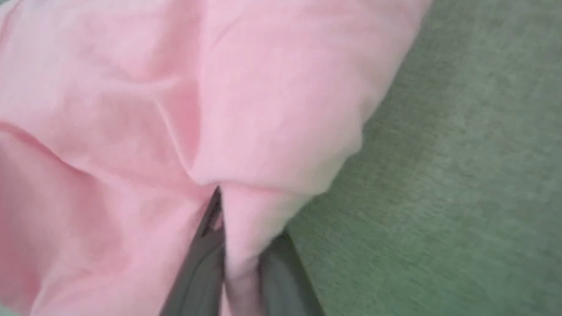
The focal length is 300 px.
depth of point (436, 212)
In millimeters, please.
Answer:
106mm
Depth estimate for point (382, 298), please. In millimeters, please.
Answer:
111mm
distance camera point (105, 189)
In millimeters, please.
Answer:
111mm
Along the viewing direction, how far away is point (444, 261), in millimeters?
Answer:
105mm
